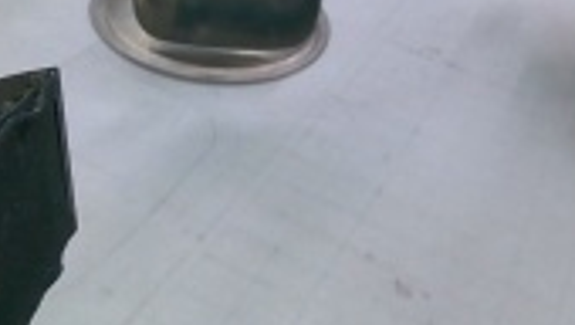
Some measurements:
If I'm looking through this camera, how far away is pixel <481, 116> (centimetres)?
42.7 cm

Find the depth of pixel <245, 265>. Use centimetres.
31.7 cm

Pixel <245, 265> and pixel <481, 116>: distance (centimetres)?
18.5 cm

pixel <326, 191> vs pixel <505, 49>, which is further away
pixel <505, 49>

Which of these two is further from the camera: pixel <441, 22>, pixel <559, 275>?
pixel <441, 22>

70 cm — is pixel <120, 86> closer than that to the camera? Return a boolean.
true

